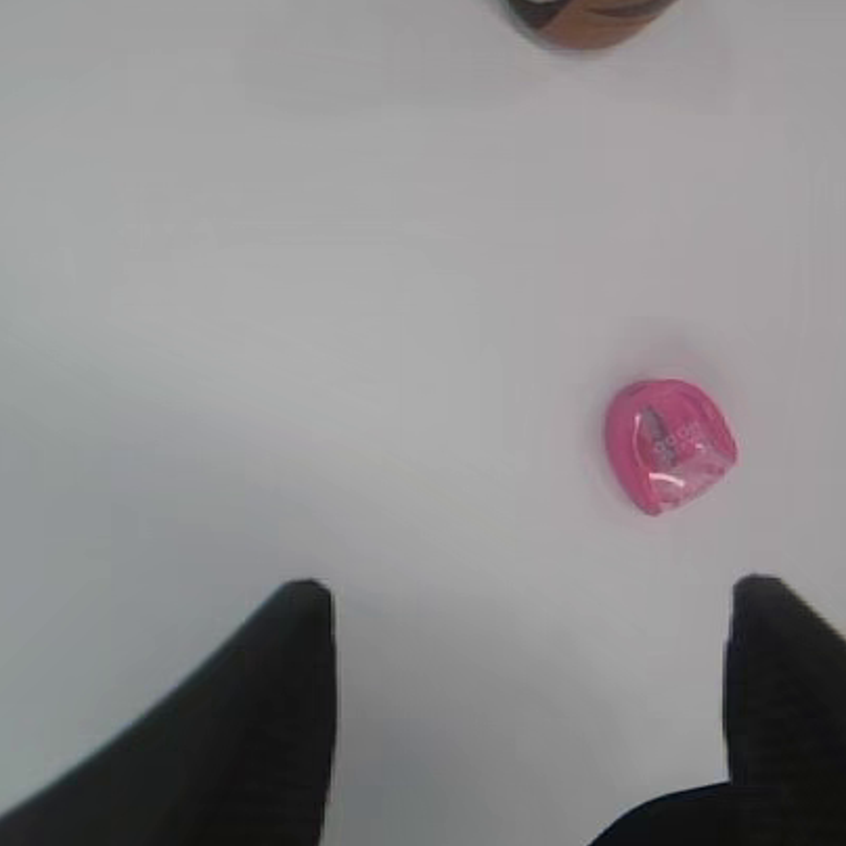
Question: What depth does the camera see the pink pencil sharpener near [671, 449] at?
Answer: 13 in

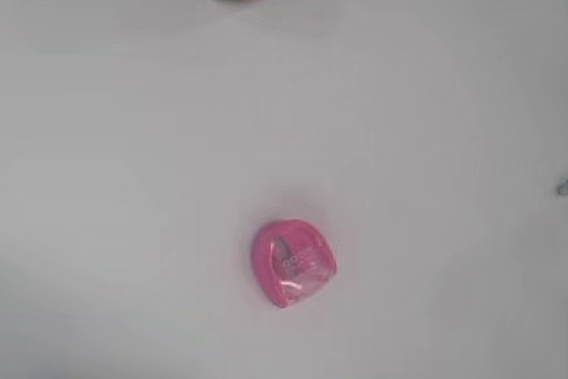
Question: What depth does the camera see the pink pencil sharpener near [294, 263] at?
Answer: 13 in

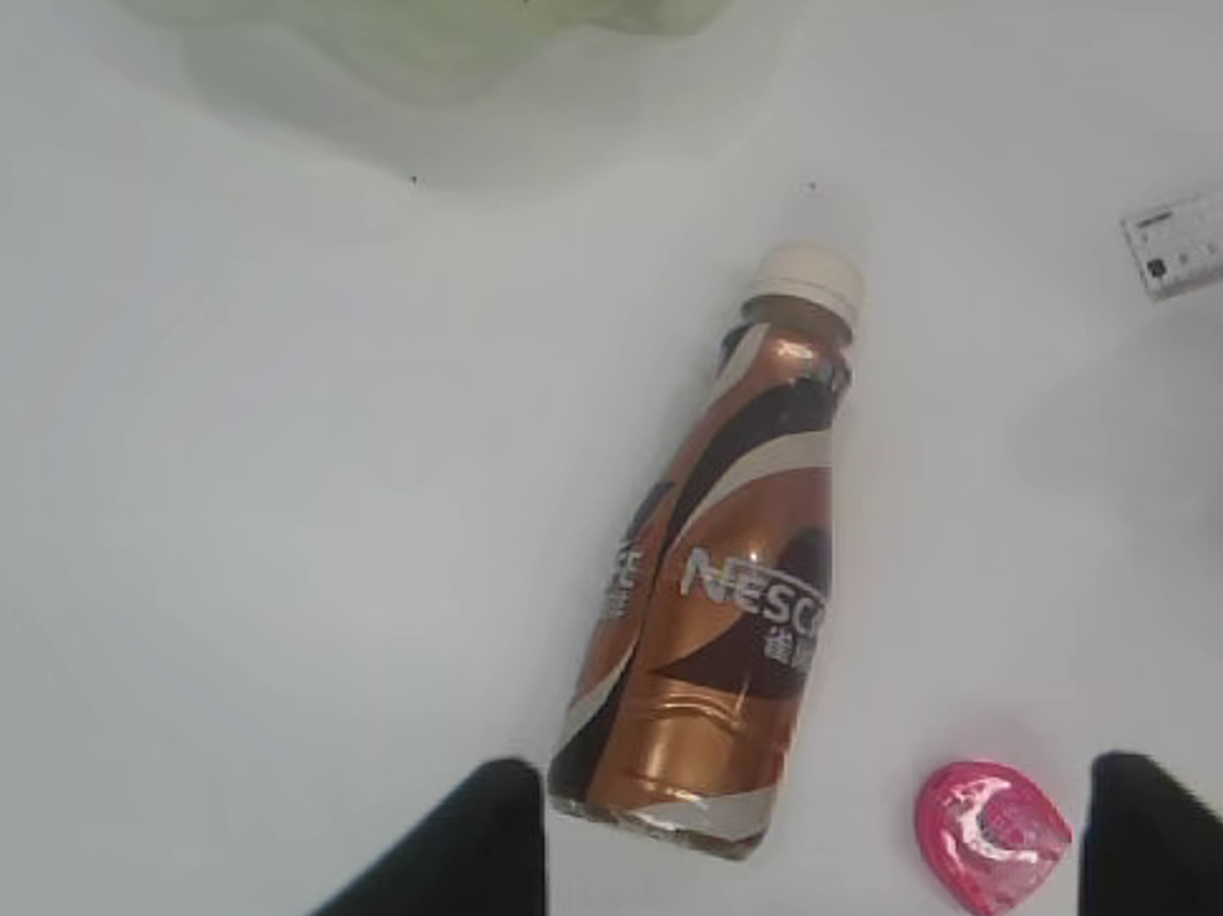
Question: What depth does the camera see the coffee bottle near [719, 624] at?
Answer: 12 in

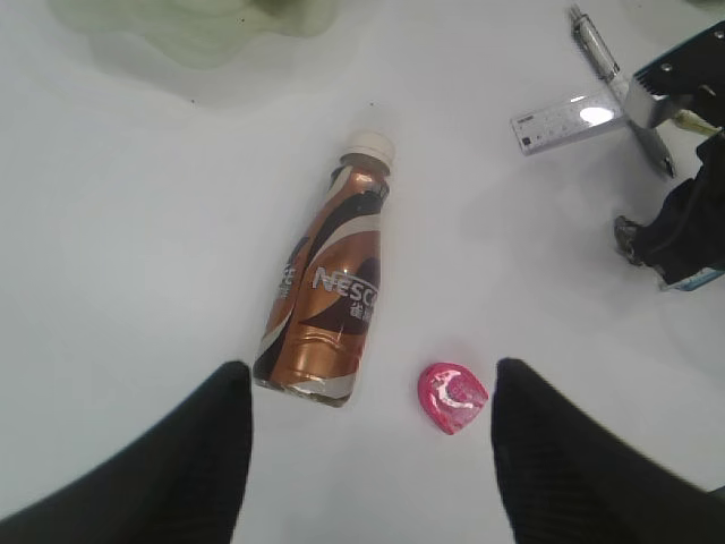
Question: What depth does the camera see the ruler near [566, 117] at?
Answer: 16 in

